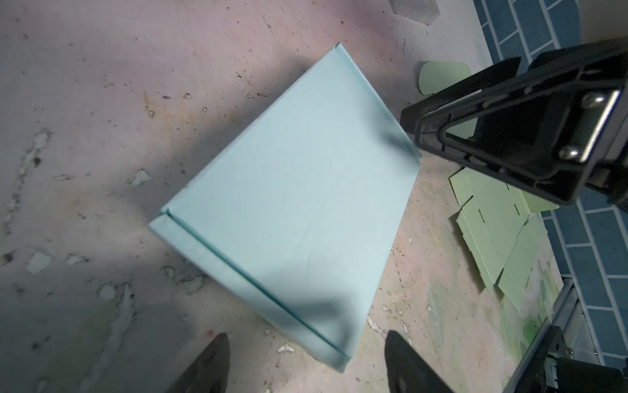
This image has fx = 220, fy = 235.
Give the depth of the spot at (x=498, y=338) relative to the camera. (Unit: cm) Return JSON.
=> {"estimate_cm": 27.2}
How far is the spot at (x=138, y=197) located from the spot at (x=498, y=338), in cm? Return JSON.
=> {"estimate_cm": 39.3}
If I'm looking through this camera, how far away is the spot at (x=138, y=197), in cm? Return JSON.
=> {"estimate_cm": 11.0}
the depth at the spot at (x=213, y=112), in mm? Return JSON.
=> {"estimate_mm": 138}
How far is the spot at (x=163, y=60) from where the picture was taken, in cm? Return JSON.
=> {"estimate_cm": 12.9}
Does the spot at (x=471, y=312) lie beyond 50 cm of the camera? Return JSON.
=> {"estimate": false}
